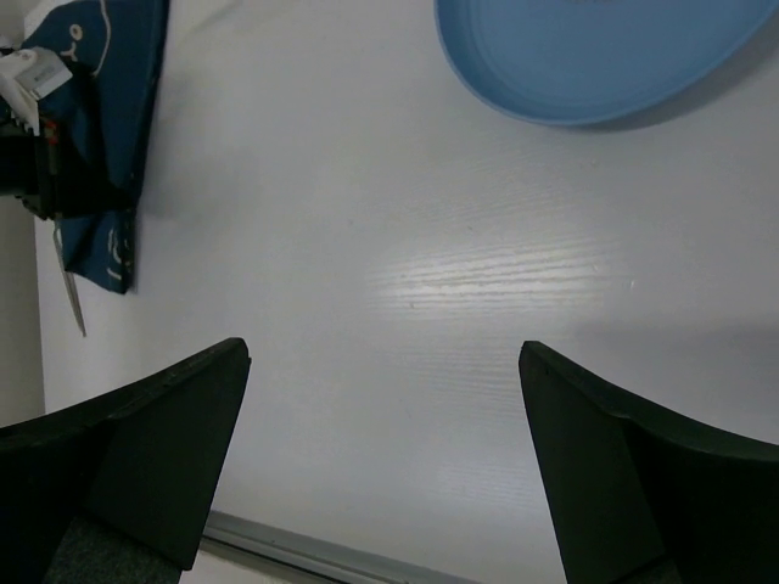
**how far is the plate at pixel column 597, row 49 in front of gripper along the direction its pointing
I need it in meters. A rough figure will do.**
0.20 m

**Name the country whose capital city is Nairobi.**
Nairobi is the capital of Kenya.

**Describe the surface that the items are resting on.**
The items are resting on a smooth, pale whitish tabletop with a faint wood-grain texture.

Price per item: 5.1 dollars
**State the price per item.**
The price per item is 5.1 dollars.

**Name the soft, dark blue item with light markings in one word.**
Cloth

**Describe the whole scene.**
A pale tabletop is seen from above, with a round blue dish at the upper right and a dark blue cloth with light markings at the upper left. A dark object with a white label sits over the cloth, and two black gripper fingers reach in from the bottom corners. Most of the middle of the table is empty.

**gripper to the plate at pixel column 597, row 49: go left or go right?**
right

